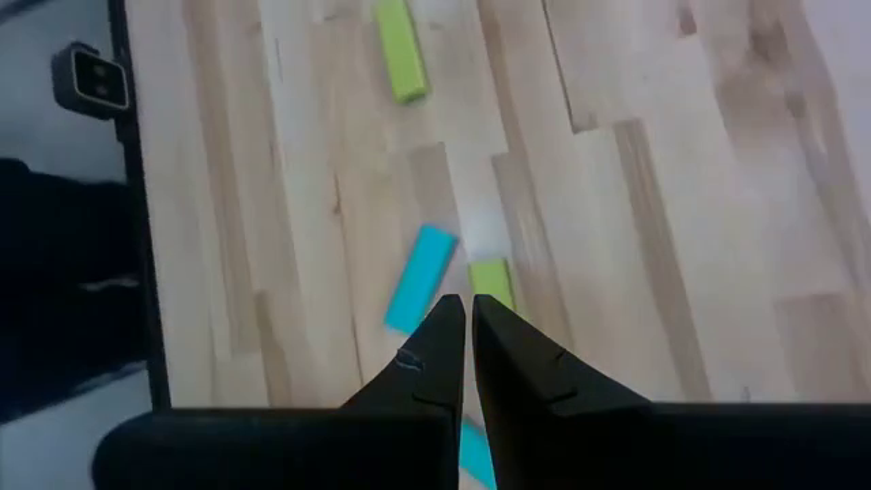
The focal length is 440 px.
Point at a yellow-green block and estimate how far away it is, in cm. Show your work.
Location: (487, 271)
Opposite edges: (472, 288), (510, 283)
Size in the image = √((510 - 472)² + (288 - 283)²) = 38 px
Actual size ≈ 2.5 cm
Depth = focal length · actual size / size in the image = 440 · 2.5 / 38 = 28.9 cm
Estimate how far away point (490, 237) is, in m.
0.309
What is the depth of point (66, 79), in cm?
35.4
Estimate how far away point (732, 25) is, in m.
0.274
